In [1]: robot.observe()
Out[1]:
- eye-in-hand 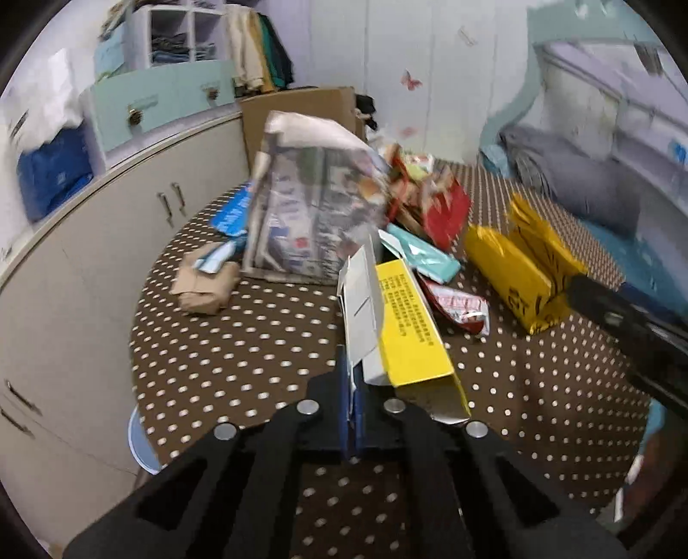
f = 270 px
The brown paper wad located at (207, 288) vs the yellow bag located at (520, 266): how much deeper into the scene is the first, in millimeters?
around 31mm

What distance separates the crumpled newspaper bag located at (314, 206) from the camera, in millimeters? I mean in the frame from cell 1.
around 191mm

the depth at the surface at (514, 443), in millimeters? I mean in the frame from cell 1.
around 99mm

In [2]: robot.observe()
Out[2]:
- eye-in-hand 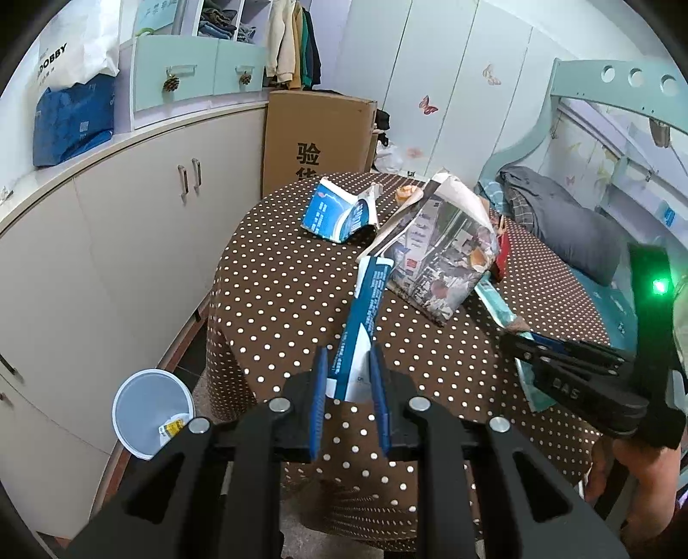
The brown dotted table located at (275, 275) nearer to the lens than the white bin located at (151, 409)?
yes

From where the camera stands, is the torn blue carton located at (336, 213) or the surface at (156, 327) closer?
the torn blue carton located at (336, 213)

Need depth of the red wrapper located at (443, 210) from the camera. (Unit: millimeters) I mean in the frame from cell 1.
around 217mm

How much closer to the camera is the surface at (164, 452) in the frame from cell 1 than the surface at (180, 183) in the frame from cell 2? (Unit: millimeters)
539mm

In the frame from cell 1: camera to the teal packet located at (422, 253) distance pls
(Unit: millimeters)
around 189mm

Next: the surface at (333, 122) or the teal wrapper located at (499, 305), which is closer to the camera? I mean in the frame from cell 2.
the teal wrapper located at (499, 305)

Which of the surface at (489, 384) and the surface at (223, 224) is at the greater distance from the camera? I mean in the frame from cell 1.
the surface at (223, 224)

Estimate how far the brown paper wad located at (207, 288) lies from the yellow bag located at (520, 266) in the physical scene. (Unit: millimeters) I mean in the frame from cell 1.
around 208mm

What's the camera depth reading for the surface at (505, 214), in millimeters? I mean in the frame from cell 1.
around 276mm

